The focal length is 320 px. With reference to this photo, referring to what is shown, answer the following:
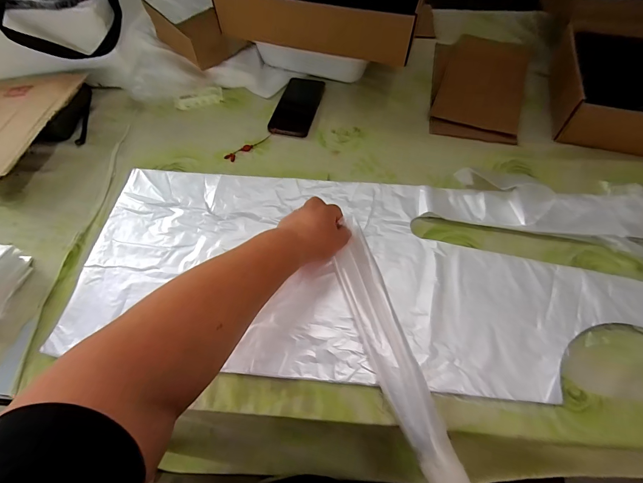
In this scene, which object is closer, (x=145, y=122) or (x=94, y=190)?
(x=94, y=190)

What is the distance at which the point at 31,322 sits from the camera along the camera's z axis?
0.439m

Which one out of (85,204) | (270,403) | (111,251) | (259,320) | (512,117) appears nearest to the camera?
(270,403)

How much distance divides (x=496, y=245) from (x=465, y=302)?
0.376 feet

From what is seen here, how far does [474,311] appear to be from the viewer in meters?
0.420

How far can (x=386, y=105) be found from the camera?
648 mm

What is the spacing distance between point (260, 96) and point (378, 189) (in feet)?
1.064

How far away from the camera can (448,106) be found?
2.042ft

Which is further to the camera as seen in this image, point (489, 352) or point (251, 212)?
point (251, 212)

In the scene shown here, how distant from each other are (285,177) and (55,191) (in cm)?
39.8

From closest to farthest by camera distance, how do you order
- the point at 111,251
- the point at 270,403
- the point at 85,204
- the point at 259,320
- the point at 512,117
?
the point at 270,403 → the point at 259,320 → the point at 111,251 → the point at 85,204 → the point at 512,117

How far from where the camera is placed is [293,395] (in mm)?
382

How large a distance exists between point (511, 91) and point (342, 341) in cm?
57.6

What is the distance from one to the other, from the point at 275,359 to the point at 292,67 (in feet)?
1.941

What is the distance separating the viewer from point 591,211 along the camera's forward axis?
47.1 cm

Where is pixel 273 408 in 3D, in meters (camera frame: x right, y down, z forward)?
(-0.055, 0.194, 0.374)

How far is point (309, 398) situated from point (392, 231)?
0.258 meters

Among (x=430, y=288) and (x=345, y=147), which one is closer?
(x=430, y=288)

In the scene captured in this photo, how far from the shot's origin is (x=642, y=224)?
0.448 meters

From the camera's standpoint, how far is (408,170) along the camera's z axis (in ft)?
1.817

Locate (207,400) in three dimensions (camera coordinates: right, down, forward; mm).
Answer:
(-135, 188, 382)

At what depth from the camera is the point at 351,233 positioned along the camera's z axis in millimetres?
473

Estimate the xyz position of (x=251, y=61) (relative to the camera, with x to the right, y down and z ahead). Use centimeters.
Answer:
(-14.7, -38.1, 68.8)
